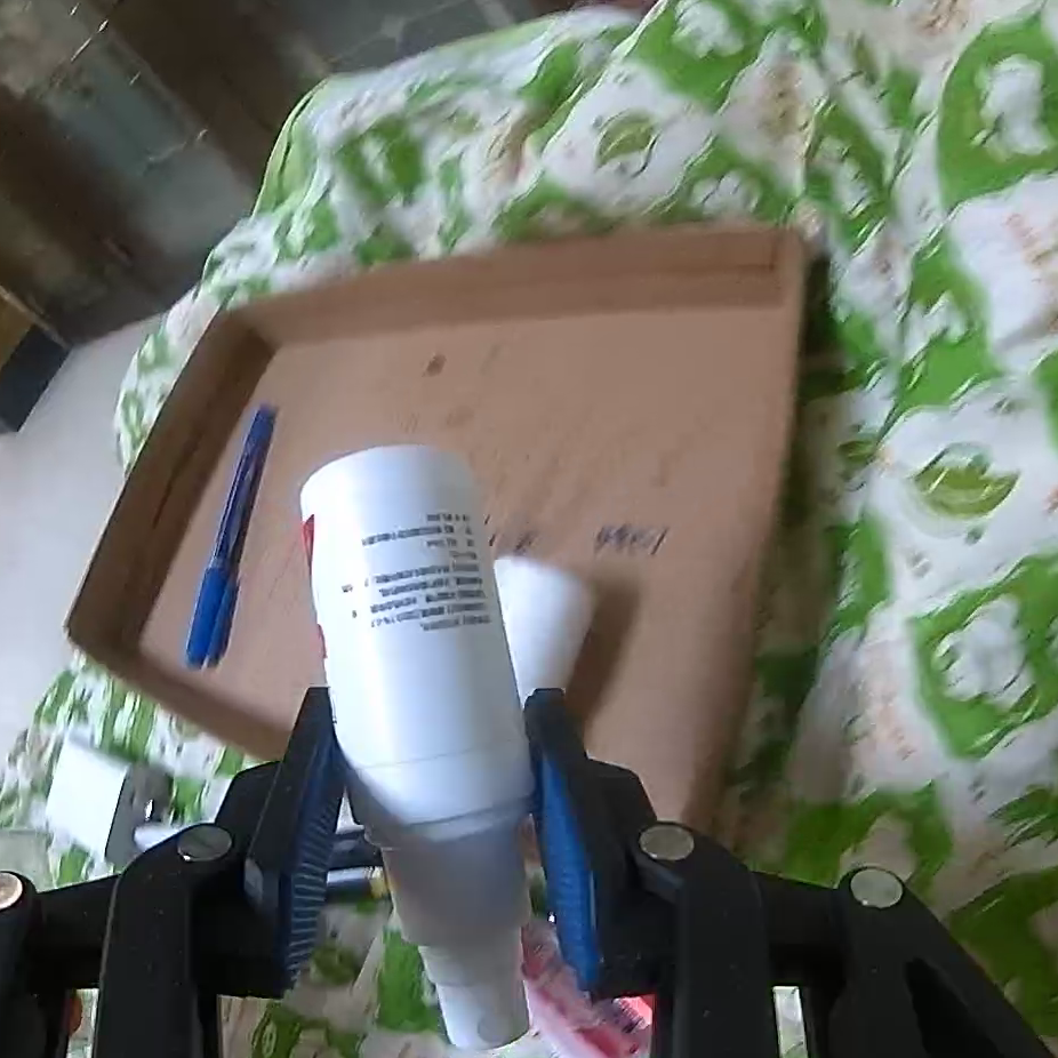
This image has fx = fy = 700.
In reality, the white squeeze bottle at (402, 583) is 3 cm wide.
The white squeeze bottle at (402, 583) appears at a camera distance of 10 cm.
